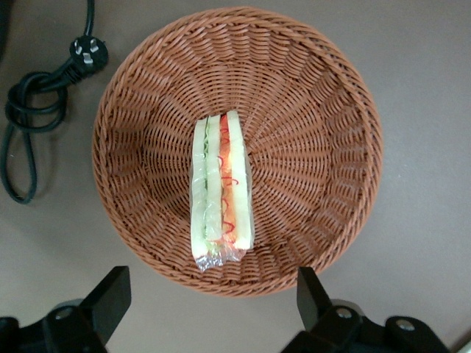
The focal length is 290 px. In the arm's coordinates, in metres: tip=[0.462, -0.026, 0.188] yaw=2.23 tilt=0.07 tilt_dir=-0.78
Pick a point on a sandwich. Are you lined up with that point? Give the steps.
Sandwich: pixel (220, 190)
Going straight down, the gripper lands at: (227, 231)
Error right in the image ~ -0.009 m
Error up in the image ~ 0.028 m
Image right, in the arm's axes = (cos(yaw), sin(yaw)) = (cos(2.23), sin(2.23)) = (-0.612, 0.790)
Image up, in the arm's axes = (-sin(yaw), cos(yaw)) = (-0.790, -0.612)
Move = error right * image right + error up * image up = -0.009 * (-0.612, 0.790) + 0.028 * (-0.790, -0.612) = (-0.017, -0.024) m
Goal = tip + move = (0.462, -0.026) + (-0.017, -0.024) = (0.445, -0.050) m
Distance to move = sqrt((-0.017)**2 + (-0.024)**2) = 0.029 m
Lined up (within 0.02 m)? 0.029 >= 0.02, so no
